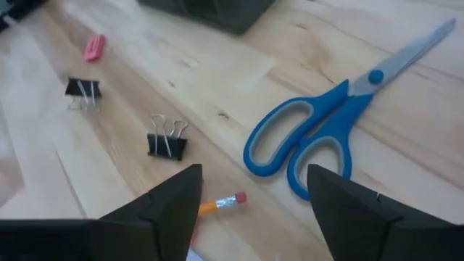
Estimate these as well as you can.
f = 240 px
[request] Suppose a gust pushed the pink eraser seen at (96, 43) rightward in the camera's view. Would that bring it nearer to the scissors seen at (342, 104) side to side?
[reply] yes
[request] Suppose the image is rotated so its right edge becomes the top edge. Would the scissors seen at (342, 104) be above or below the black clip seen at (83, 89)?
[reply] above
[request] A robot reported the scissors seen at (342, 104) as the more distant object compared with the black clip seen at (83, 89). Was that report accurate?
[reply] no
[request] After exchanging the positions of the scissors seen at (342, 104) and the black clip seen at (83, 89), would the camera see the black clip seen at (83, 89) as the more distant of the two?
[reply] no
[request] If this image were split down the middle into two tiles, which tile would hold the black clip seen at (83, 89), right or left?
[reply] left
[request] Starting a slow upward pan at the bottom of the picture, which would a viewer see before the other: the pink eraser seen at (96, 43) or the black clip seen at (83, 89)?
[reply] the black clip
